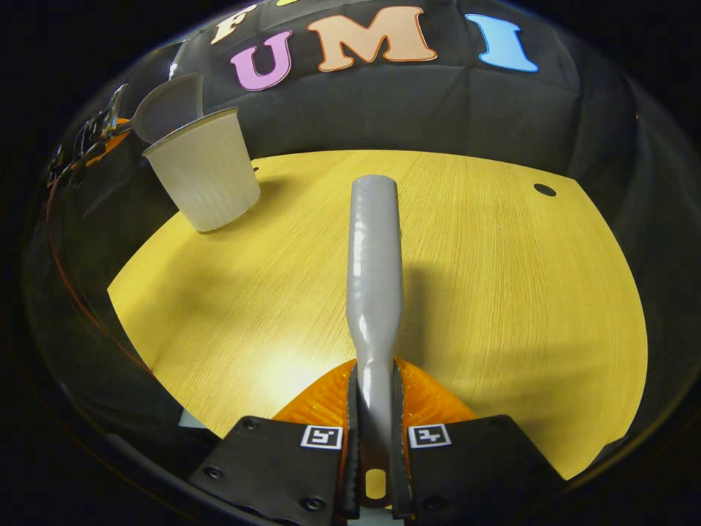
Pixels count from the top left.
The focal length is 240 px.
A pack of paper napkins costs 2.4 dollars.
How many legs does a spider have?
A spider has eight legs.
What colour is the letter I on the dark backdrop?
Blue
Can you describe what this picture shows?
A gripper with orange and black fingers holds a grey object over a yellow wooden table, with a whitish cup to the left and colourful letters on a dark backdrop behind.
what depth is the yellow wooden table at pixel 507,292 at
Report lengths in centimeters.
17.7 cm
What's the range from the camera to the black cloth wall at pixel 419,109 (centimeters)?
40.2 cm
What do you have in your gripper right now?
I am holding a smooth grey object with a long, rounded shape.
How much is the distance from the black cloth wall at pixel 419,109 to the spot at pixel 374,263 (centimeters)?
48.4 cm
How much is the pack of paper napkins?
2.4 dollars
